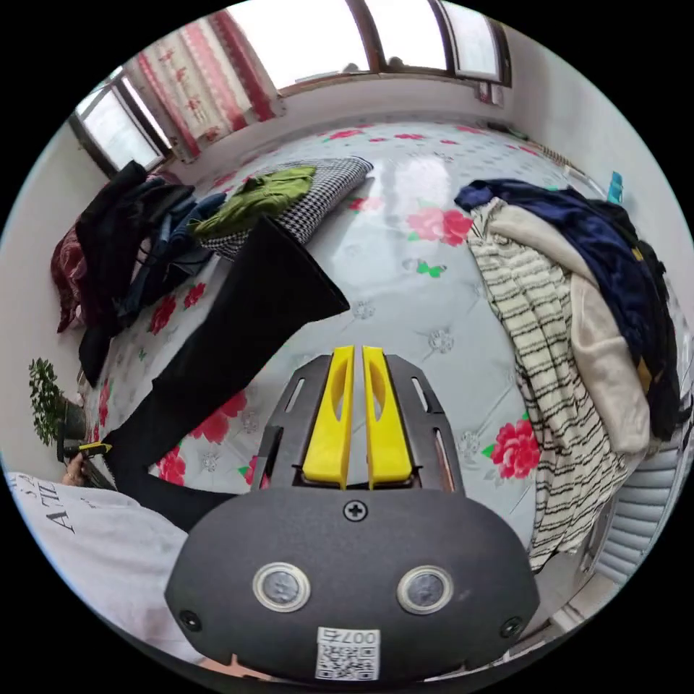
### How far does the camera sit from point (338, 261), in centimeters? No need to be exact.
44 centimeters

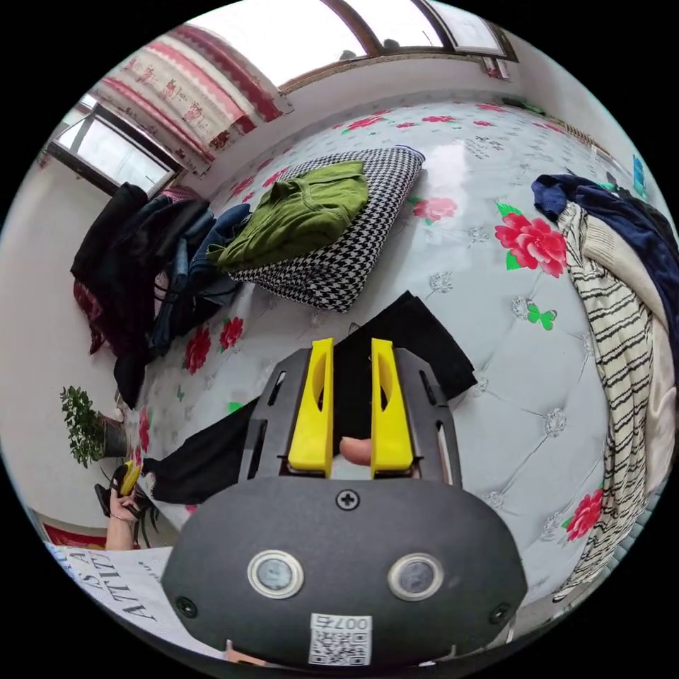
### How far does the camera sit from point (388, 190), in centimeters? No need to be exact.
31 centimeters

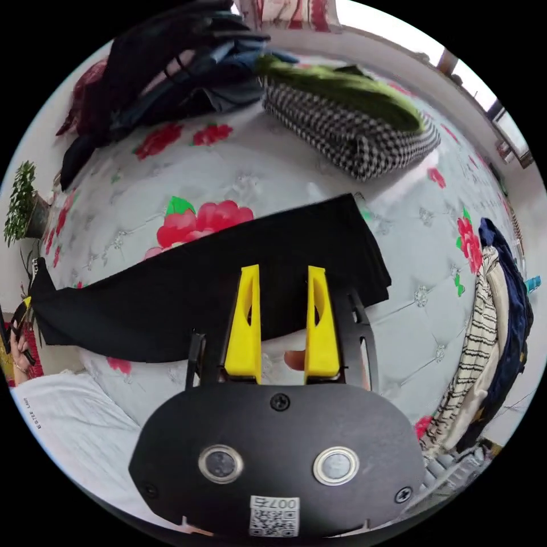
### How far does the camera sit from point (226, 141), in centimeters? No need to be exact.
27 centimeters

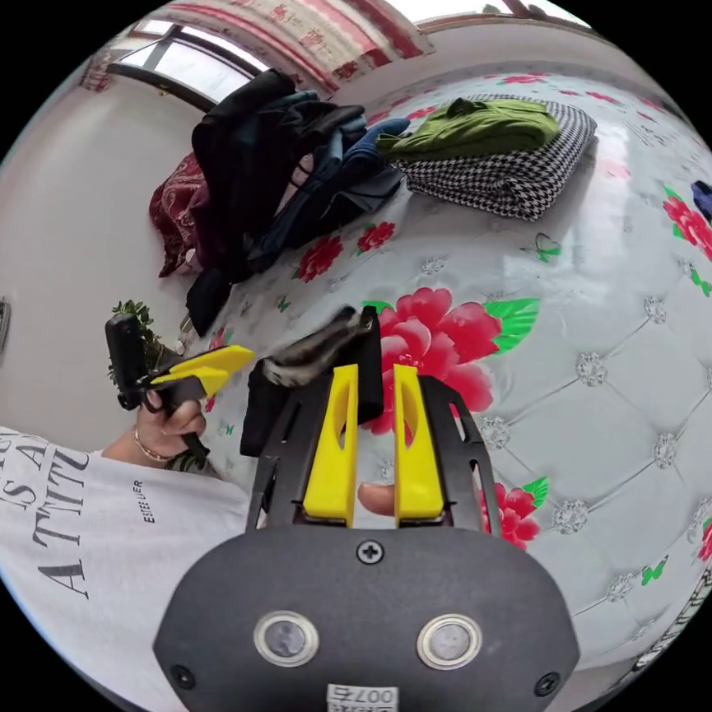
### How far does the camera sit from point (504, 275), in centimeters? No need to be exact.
30 centimeters

